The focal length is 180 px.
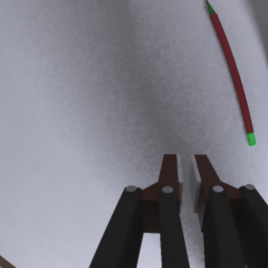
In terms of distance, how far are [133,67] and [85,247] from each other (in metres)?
0.26

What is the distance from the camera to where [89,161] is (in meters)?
0.19

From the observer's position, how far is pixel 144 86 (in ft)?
0.52

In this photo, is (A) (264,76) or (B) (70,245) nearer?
(A) (264,76)

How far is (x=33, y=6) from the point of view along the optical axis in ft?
0.53

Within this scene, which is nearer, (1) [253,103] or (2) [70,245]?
(1) [253,103]

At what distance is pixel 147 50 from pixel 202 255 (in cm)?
26.3

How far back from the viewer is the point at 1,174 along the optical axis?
236mm

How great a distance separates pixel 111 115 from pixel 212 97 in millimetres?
96

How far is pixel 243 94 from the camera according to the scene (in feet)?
0.43

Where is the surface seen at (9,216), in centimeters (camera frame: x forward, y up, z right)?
(26.5, -15.3, -25.1)

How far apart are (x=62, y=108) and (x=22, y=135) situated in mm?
79

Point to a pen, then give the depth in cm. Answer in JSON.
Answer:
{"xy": [233, 74], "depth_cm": 13.1}

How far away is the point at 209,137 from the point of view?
15.6 cm

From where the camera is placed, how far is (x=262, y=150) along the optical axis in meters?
0.15

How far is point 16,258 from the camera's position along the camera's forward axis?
1.066 feet

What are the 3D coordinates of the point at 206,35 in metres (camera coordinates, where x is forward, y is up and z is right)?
(0.134, 0.090, 0.062)
